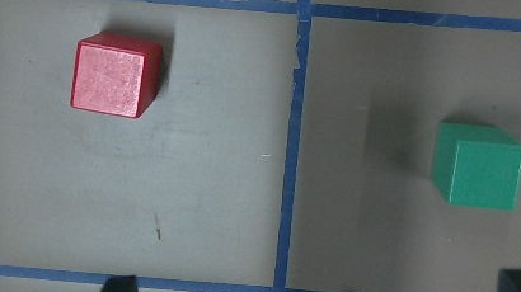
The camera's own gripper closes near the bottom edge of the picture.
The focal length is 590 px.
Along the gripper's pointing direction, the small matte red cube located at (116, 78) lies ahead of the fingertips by 249 millimetres.
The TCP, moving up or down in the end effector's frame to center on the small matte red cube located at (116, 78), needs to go 27 millimetres up.
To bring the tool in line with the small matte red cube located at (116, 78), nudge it left.
